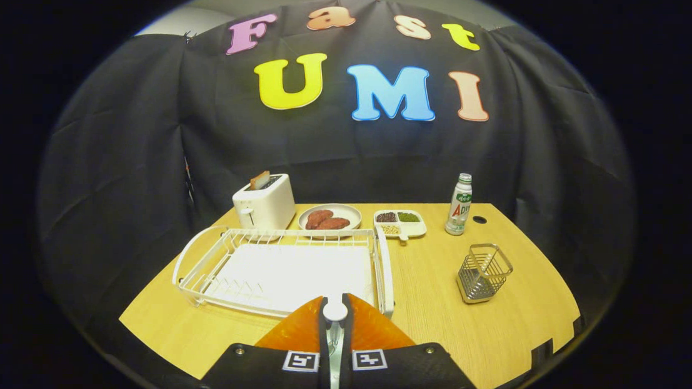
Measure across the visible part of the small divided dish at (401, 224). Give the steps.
Actual size ≈ 15.2 cm
Opposite edges: (374, 226), (425, 226)
Apparent size = 425 − 374 = 51 px
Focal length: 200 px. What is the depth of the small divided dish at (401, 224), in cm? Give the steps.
Distance = focal length × actual size / apparent size = 200 × 15.2 / 51 = 59.6 cm
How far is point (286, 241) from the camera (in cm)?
55.2
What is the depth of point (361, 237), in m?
0.547
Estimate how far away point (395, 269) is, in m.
0.426
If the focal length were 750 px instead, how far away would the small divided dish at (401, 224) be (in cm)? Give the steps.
Distance = focal length × actual size / apparent size = 750 × 15.2 / 51 = 223.5 cm
